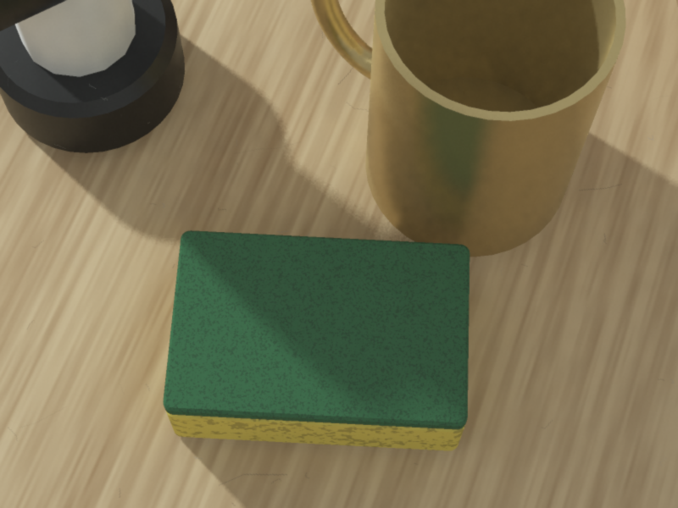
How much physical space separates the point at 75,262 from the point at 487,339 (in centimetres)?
15.3

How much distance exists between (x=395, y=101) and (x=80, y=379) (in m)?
0.153

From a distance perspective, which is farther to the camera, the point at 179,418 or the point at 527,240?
the point at 527,240

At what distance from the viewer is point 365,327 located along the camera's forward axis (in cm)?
43.3

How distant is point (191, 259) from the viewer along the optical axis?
44.2 centimetres

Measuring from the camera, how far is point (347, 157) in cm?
49.7

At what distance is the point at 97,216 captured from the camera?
486 millimetres

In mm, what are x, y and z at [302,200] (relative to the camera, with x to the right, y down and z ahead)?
(-14, -20, 489)

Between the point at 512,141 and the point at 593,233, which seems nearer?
the point at 512,141

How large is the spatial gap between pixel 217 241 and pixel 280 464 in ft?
0.263

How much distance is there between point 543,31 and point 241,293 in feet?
0.465

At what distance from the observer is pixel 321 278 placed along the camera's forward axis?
440 mm

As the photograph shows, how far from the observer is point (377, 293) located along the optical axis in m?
0.438

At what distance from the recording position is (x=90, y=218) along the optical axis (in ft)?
1.593

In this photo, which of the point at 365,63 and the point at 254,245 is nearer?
the point at 254,245

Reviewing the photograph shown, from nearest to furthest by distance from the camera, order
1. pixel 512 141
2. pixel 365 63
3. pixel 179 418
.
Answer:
pixel 512 141 → pixel 179 418 → pixel 365 63

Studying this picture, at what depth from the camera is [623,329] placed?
1.542 ft

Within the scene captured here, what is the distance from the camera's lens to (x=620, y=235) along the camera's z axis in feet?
1.590

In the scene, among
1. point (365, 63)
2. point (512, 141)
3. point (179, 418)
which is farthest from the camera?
point (365, 63)

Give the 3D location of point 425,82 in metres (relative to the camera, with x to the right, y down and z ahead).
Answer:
(0.033, -0.066, 0.503)

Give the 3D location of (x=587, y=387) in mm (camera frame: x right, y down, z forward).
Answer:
(88, 47, 461)

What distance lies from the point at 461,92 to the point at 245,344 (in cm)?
14.2

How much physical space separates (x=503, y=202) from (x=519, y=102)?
0.077 metres
